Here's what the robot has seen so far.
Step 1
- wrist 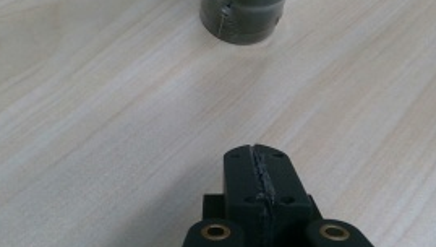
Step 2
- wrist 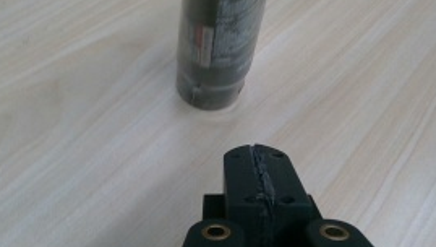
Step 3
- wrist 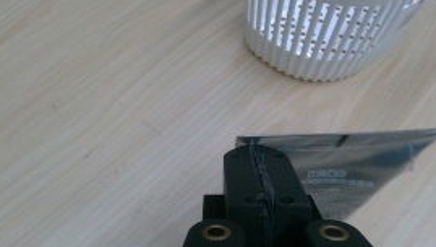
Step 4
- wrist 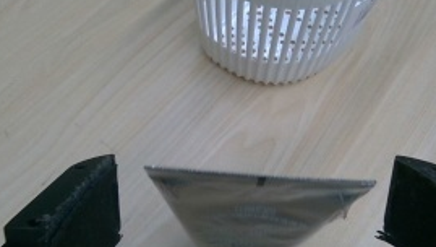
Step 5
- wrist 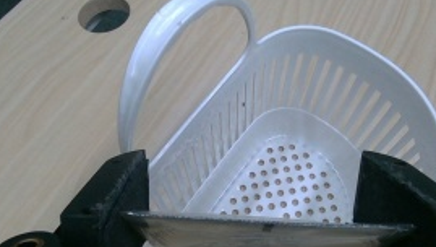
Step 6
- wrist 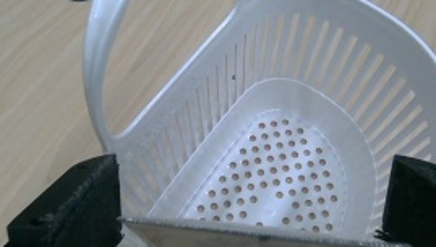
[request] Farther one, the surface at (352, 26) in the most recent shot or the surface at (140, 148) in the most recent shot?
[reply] the surface at (352, 26) in the most recent shot
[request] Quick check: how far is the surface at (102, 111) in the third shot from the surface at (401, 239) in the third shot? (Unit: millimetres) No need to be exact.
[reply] approximately 233 millimeters
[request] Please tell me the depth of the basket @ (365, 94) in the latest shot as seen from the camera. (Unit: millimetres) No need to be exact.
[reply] approximately 195 millimeters
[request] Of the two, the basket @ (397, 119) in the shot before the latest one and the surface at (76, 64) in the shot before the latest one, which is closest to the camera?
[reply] the basket @ (397, 119) in the shot before the latest one
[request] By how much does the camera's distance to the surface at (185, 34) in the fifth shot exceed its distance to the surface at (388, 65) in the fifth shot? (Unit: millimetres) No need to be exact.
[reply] approximately 152 millimeters
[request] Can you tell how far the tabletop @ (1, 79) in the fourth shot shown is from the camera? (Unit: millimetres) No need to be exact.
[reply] approximately 286 millimeters
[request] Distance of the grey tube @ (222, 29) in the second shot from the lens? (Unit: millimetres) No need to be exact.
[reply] approximately 153 millimeters
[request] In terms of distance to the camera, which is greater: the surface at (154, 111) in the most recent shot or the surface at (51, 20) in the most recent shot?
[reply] the surface at (51, 20) in the most recent shot
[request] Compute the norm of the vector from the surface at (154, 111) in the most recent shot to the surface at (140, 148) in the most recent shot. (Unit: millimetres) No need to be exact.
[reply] approximately 17 millimeters
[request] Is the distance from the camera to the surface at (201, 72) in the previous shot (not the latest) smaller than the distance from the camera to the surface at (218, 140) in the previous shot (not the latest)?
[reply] nope
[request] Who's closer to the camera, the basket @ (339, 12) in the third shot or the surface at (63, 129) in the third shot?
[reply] the basket @ (339, 12) in the third shot
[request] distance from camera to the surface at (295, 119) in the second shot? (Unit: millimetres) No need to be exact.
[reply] approximately 203 millimeters
